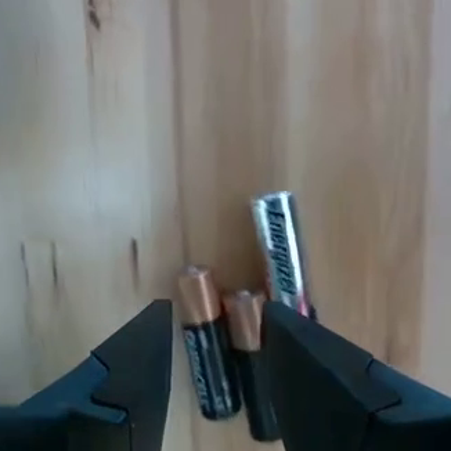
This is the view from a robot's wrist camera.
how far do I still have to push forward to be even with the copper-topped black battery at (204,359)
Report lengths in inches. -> 0.8 inches
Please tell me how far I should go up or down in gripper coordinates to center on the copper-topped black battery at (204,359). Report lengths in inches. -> 1.0 inches down
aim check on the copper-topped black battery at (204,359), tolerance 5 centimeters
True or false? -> true
